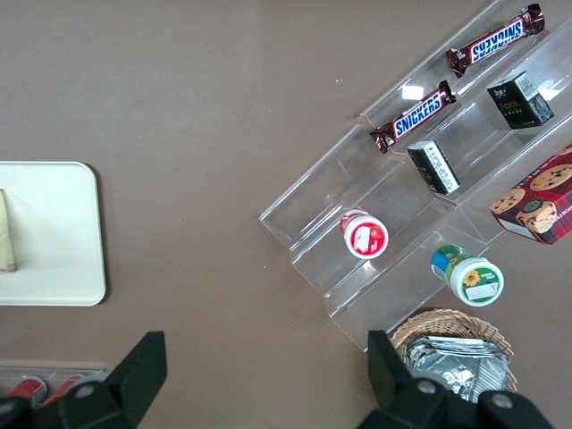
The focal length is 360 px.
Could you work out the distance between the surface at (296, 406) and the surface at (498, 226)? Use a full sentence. Measured in 3D, the distance from the surface at (296, 406) to the surface at (498, 226) is 470 millimeters.
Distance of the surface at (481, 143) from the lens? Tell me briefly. The scene depth at the surface at (481, 143) is 580 millimeters.
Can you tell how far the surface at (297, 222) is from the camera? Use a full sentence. In camera coordinates, the surface at (297, 222) has a depth of 602 millimeters.
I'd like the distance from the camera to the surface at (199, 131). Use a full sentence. In this image, the depth of the surface at (199, 131) is roughly 581 millimeters.
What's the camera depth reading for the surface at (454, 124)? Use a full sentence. From the viewpoint of this photo, the surface at (454, 124) is 569 millimeters away.
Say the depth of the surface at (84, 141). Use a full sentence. Relative to the camera, the surface at (84, 141) sits at a depth of 587 millimeters.
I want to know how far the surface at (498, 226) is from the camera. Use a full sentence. Looking through the camera, the surface at (498, 226) is about 486 millimeters away.
